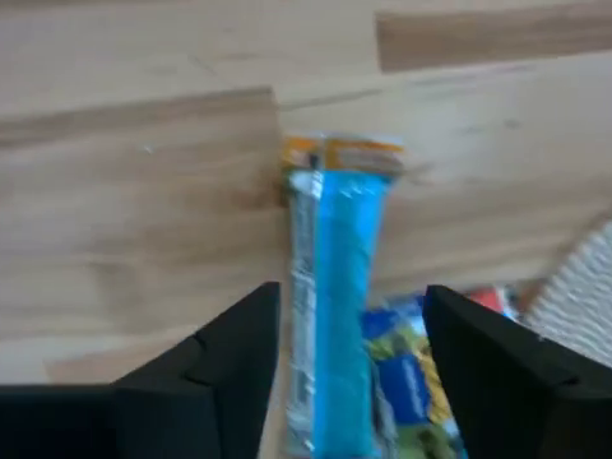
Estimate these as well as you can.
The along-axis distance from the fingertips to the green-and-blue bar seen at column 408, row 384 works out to 3 cm.
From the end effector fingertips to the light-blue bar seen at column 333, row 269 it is 4 cm.
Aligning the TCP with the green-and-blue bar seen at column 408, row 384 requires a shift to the right.
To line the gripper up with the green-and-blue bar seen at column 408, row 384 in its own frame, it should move 2 cm to the right and 5 cm down.
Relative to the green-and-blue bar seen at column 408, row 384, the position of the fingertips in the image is higher.
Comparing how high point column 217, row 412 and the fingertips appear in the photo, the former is lower.
